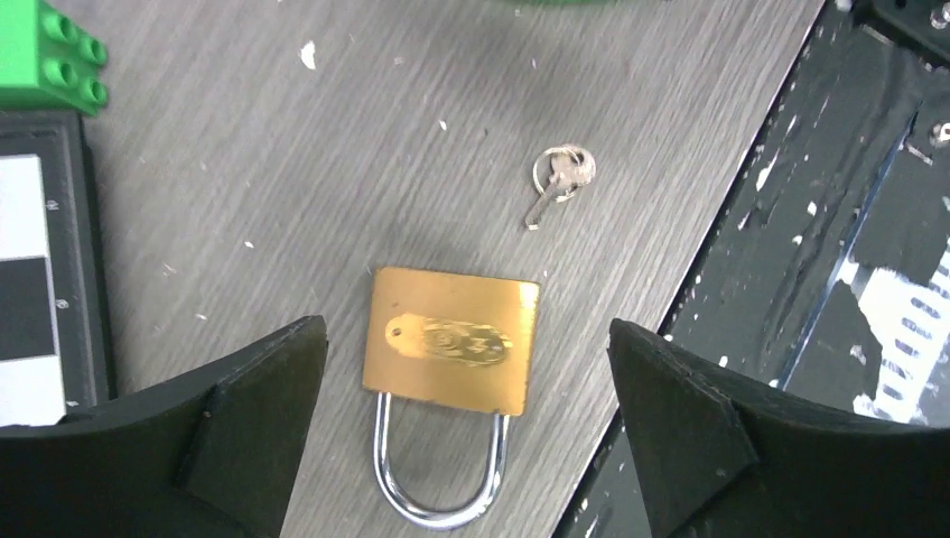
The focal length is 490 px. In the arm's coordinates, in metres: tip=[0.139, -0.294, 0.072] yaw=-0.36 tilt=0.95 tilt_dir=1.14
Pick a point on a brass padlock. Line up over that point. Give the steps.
Brass padlock: at (449, 336)
Spot straight below the gripper: (456, 325)
Gap right in the picture ≈ -0.003 m
Gap up in the picture ≈ -0.004 m
Picture right, in the arm's axes = (cos(yaw), sin(yaw)) = (cos(-0.36), sin(-0.36)) = (0.936, -0.352)
Picture up, in the arm's axes = (-sin(yaw), cos(yaw)) = (0.352, 0.936)
Move = gap right × picture right + gap up × picture up = -0.003 × (0.936, -0.352) + (-0.004) × (0.352, 0.936) = (-0.004, -0.003) m
Goal = tip + move = (0.139, -0.294) + (-0.004, -0.003) = (0.135, -0.297) m
Distance to move = √((-0.004)² + (-0.003)²) = 0.005 m
Lined up to begin with (within 0.02 m)? 0.005 < 0.02, so yes
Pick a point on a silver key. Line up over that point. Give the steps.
Silver key: at (571, 161)
Spot straight below the gripper: (456, 325)
Gap right in the picture ≈ 0.051 m
Gap up in the picture ≈ 0.071 m
Picture right, in the arm's axes = (cos(yaw), sin(yaw)) = (cos(-0.36), sin(-0.36)) = (0.936, -0.352)
Picture up, in the arm's axes = (-sin(yaw), cos(yaw)) = (0.352, 0.936)
Move = gap right × picture right + gap up × picture up = 0.051 × (0.936, -0.352) + 0.071 × (0.352, 0.936) = (0.073, 0.049) m
Goal = tip + move = (0.139, -0.294) + (0.073, 0.049) = (0.212, -0.245) m
Distance to move = √(0.073² + 0.049²) = 0.088 m
Lined up to begin with (within 0.02 m)? 0.088 ≥ 0.02, so no
